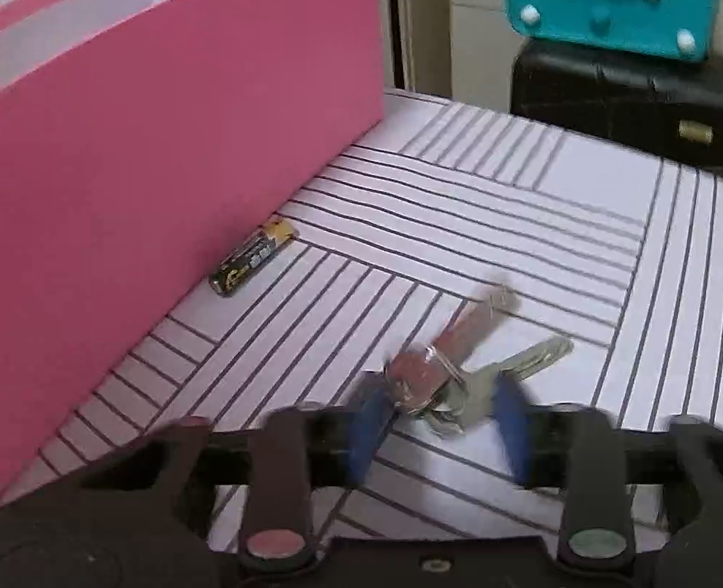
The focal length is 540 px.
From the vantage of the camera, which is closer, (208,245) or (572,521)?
(572,521)

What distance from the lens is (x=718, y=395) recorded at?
15.4 centimetres

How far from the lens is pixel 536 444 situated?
0.090m

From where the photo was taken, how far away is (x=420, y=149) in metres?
0.275

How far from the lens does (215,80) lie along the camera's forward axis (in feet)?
0.614

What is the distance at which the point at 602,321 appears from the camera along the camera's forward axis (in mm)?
184

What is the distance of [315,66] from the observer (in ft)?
0.763

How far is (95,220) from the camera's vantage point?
0.542ft

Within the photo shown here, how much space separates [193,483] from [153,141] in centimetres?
13.5

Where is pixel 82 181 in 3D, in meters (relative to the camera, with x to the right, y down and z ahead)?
(-0.090, -0.034, 0.156)

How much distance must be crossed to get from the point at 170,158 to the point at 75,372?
3.31 inches

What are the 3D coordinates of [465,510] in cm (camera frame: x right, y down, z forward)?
(2.8, 6.1, 14.3)

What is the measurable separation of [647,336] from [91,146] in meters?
0.200

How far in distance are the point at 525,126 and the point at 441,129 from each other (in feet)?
0.155

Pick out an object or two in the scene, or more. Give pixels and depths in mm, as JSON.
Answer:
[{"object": "AA battery", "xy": [257, 258], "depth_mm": 222}, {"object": "black suitcase", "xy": [634, 101], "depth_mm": 634}, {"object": "striped bedcover", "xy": [699, 284], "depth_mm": 189}]

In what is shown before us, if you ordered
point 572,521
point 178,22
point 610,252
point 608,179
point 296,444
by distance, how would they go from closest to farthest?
point 572,521 → point 296,444 → point 178,22 → point 610,252 → point 608,179

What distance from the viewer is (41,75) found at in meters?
0.128

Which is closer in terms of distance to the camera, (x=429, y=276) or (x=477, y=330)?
(x=477, y=330)
